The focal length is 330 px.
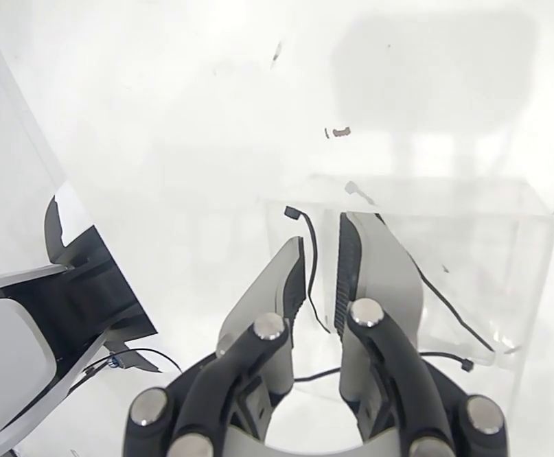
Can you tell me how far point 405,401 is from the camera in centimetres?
6.4

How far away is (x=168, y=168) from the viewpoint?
195mm

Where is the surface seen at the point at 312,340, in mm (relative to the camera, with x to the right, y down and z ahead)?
(21, 64, 188)

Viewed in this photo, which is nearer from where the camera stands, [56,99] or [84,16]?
[84,16]

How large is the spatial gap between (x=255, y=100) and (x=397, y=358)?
0.127m

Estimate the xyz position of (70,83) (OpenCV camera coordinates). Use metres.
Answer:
(-0.132, -0.093, 0.212)

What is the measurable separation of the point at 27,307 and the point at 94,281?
0.741 feet

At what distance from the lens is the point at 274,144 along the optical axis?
0.515 ft

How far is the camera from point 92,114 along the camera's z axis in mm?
211

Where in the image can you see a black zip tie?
(315,251)

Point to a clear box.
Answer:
(539, 273)

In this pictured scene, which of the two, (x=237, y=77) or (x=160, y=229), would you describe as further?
(x=160, y=229)

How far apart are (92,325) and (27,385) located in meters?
0.376

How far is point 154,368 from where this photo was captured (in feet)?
3.192

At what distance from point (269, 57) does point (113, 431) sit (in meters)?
3.222

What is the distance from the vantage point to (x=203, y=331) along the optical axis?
23.5 centimetres

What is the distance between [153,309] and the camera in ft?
0.839

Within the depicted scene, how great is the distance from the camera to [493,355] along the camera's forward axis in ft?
0.458

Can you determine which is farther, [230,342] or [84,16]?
[84,16]
